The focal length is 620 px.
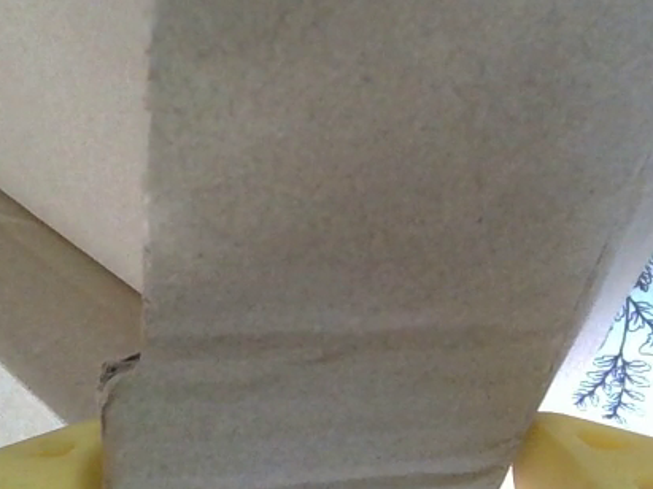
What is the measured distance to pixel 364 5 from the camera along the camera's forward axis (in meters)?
0.051

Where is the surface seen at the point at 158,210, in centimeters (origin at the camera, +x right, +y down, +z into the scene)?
(-1.6, -0.3, 5.7)

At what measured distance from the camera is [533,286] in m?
0.071

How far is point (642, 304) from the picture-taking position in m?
0.123

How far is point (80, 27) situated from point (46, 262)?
90mm

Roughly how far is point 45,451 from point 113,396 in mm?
22

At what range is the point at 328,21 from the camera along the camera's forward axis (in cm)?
5.1

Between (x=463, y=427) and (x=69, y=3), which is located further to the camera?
(x=69, y=3)

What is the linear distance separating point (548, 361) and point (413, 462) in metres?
0.022

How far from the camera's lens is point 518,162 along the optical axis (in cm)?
6.2

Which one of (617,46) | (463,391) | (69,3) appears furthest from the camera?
(69,3)

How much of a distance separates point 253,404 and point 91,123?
6.18 inches

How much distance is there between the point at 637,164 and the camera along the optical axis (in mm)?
64

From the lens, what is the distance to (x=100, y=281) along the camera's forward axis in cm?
22.1

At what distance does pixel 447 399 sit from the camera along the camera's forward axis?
7.8cm

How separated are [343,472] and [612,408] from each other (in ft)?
0.268

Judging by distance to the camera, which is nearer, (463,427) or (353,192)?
(353,192)

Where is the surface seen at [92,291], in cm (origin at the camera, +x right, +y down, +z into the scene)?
(-8.2, 1.6, 21.8)

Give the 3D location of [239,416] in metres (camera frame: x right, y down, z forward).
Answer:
(-0.010, 0.020, 0.072)

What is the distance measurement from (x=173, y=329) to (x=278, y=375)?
0.013 m

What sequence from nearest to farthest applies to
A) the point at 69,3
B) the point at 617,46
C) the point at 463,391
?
the point at 617,46, the point at 463,391, the point at 69,3

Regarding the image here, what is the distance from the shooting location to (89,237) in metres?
0.227
